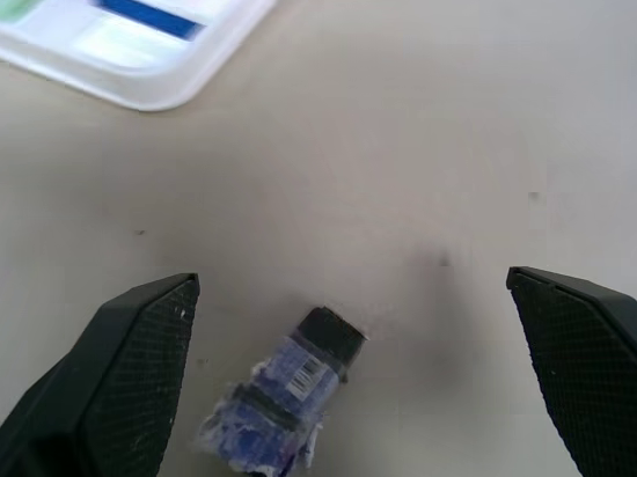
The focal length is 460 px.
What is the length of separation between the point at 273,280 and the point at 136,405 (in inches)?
2.46

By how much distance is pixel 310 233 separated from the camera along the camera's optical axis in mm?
134

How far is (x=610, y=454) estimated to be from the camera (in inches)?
2.63

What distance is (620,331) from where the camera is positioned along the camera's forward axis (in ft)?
0.22

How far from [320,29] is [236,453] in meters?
0.15

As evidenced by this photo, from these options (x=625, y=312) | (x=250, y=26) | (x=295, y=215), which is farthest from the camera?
(x=250, y=26)

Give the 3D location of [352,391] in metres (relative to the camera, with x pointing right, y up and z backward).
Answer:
(0.008, -0.037, -0.109)

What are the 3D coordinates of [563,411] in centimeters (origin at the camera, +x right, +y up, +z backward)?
(4.3, -3.0, -7.9)

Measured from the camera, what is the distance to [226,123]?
0.16 metres

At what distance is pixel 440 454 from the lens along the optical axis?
0.316ft

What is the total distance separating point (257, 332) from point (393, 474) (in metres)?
0.05

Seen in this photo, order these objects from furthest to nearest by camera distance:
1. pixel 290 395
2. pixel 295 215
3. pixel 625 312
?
pixel 295 215 → pixel 290 395 → pixel 625 312

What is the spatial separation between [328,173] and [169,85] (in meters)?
0.07

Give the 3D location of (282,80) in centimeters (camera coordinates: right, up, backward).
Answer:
(-1.3, 5.7, -16.6)

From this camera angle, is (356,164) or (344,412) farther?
(356,164)

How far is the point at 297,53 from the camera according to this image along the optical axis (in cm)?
17.3

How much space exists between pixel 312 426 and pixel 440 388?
0.03 m

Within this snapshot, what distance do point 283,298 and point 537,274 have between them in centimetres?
6.3

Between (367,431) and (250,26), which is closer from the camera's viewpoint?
(367,431)

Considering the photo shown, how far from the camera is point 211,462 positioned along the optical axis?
0.10 metres

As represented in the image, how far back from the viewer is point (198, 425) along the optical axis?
0.343 feet

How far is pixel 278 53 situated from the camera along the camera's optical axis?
17.3 centimetres

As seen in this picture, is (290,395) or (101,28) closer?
(290,395)
